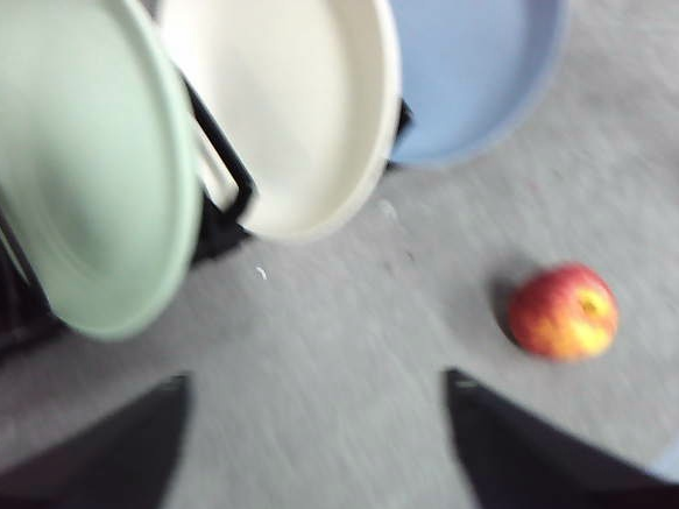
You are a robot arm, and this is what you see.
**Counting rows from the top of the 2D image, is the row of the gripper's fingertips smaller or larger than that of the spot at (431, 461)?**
Smaller.

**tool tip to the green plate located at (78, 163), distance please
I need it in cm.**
23.3cm.

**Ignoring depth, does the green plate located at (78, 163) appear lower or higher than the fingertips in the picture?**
Higher.

